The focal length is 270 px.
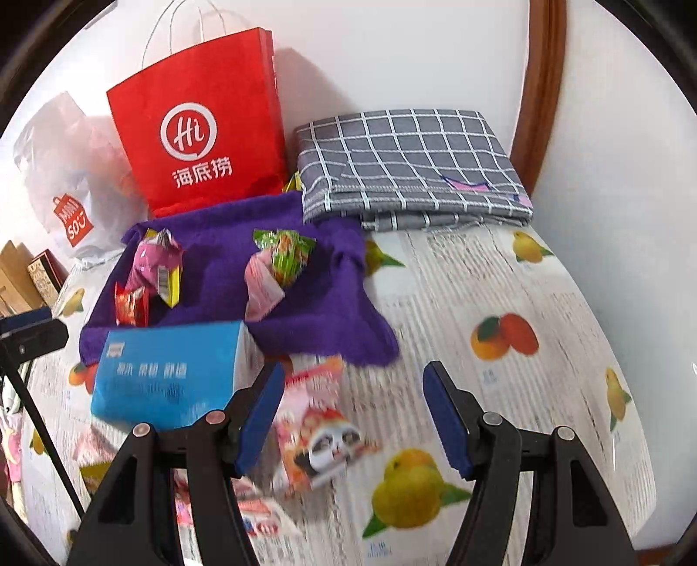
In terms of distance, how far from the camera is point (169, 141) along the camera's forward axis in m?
0.24

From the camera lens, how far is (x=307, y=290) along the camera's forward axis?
0.27 meters

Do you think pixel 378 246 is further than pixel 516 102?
No

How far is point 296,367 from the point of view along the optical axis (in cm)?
22.1

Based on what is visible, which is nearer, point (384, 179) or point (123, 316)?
point (123, 316)

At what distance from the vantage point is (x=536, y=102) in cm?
31.8

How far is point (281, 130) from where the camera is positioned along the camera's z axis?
341mm

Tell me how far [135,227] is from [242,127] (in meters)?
0.23

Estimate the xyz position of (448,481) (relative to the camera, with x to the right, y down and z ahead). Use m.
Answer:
(0.070, 0.138, 0.156)

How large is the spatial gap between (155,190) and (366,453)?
1.403ft

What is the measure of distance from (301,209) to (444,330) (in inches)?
9.04

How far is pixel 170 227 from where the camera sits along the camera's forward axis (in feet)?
1.09

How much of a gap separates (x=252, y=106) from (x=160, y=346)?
10.91 inches

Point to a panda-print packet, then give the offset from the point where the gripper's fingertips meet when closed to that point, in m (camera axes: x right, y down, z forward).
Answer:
(322, 435), offset (-0.020, 0.046, 0.014)

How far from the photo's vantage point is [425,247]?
1.031 ft

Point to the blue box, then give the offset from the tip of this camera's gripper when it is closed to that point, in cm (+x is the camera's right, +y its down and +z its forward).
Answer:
(169, 374), offset (-13.1, 1.9, 2.3)

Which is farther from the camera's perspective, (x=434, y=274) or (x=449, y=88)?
(x=449, y=88)

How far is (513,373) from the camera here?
20.8cm

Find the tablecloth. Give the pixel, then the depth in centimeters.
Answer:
(522, 392), 19.5 centimeters

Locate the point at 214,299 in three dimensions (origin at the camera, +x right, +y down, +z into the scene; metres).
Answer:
(-0.150, 0.004, 0.264)
